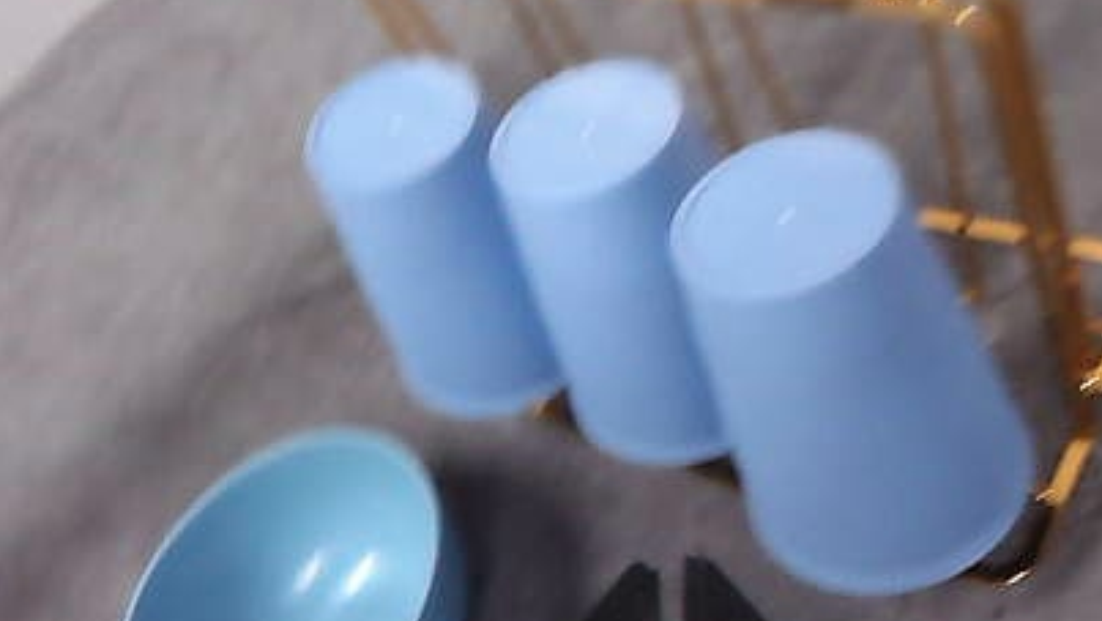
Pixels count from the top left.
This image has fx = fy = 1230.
What is the length of the cup at (881, 447) at its widest or tallest, whichever is longer?
A: 17.9 cm
B: 6.0 cm
C: 8.7 cm
D: 12.5 cm
Answer:
D
open gripper how much for the cup at (881, 447)?
A: 26.9 cm
B: 10.6 cm
C: 6.7 cm
D: 16.9 cm
Answer:
C
Work out how far the cup at (881, 447) is from the camera's viewpoint.
A: 14.4 cm
B: 30.0 cm
Answer:
B
